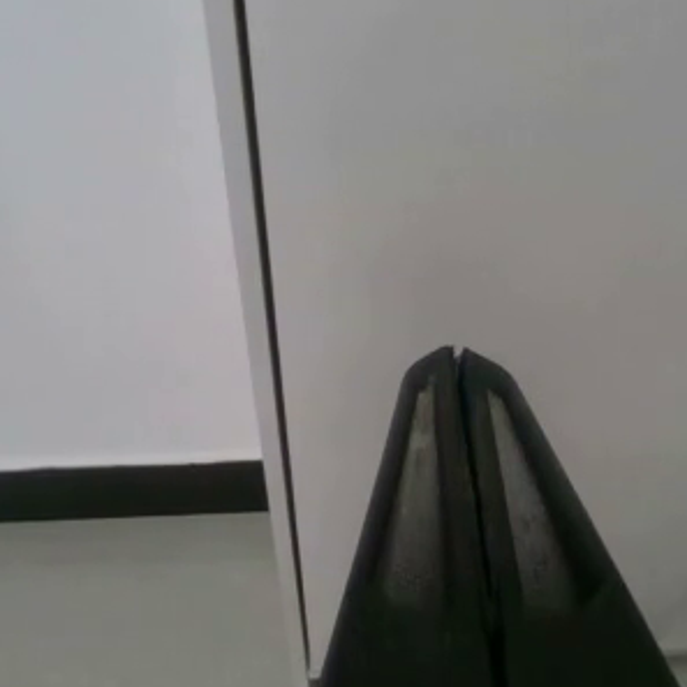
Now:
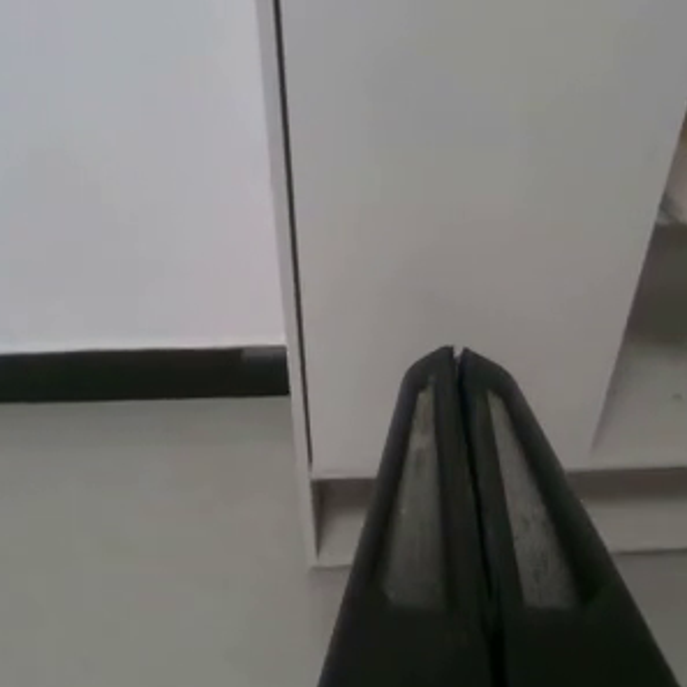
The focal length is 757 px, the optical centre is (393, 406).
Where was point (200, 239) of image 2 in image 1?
[170, 348]
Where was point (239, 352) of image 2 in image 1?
[221, 470]
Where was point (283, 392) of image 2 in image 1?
[263, 506]
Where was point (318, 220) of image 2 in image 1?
[303, 424]
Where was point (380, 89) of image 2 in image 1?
[394, 261]
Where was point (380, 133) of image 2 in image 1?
[393, 316]
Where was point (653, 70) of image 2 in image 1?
out of view
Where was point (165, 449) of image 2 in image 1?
[132, 590]
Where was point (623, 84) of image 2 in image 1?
out of view
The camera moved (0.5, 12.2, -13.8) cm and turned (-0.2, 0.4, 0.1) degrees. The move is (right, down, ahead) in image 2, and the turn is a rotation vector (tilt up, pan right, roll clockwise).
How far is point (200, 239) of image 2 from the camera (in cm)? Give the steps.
Same point in image 1: (170, 348)
Lens distortion: small
Corrected for the turn = (170, 348) rotated by (0.2, -0.4, -0.1) degrees = (164, 346)
Parallax in y = 346 - 239 = 107 px
Pixels from centre = 346 - 406 = -60 px
Depth = (focal length * move down - pixels from centre * move ahead) / parallax = (757 * 12.2 - (-60) * (-13.8)) / 107 = (9235.4 - 828) / 107 = 8407.4 / 107 = 78.6 cm
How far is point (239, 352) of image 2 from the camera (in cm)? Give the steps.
Same point in image 1: (221, 470)
Lens distortion: small
Corrected for the turn = (221, 470) rotated by (0.2, -0.4, -0.1) degrees = (216, 468)
Parallax in y = 468 - 352 = 116 px
Pixels from centre = 468 - 406 = 62 px
Depth = (focal length * move down - pixels from centre * move ahead) / parallax = (757 * 12.2 - 62 * (-13.8)) / 116 = (9235.4 - (-855.6)) / 116 = 10091 / 116 = 87.0 cm
